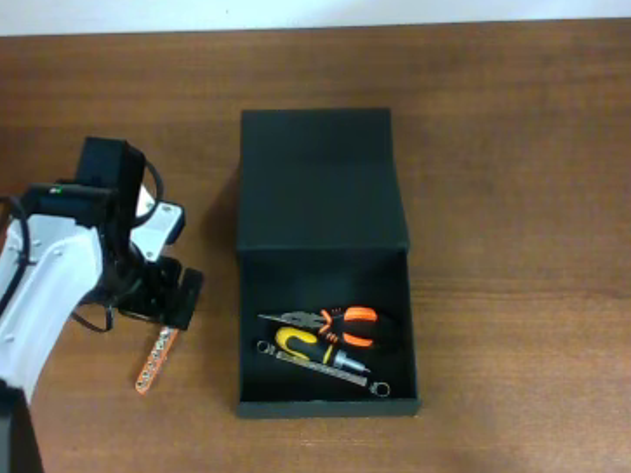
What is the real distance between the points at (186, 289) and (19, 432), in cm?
35.7
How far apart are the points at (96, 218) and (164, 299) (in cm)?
18.9
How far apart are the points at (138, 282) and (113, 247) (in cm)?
11.7
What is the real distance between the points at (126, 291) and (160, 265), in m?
0.056
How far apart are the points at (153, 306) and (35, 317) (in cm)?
25.9
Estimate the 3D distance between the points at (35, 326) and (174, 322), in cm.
27.7
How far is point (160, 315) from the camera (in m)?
0.776
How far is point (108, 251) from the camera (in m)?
0.646
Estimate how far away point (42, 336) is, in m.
0.535
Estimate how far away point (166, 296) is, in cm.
78.2
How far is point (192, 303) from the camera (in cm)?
79.8
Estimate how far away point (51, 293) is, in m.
0.547
